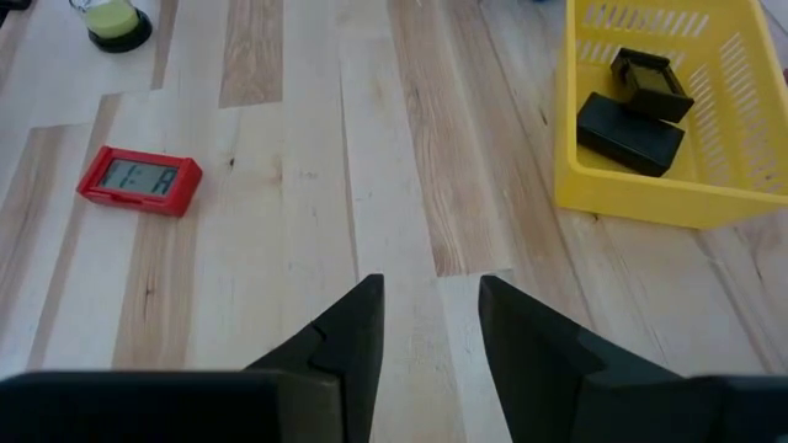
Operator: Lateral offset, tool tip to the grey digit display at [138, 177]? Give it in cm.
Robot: left: 17.1
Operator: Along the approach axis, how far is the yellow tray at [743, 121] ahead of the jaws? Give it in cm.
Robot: 13.4
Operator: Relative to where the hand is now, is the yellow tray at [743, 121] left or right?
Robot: right
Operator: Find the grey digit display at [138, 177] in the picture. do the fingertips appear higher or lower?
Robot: lower
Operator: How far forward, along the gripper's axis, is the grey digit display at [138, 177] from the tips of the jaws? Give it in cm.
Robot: 14.7
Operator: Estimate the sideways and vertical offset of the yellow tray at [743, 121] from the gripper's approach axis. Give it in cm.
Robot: right: 18.5; up: 3.2
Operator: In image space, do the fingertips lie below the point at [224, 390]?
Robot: no
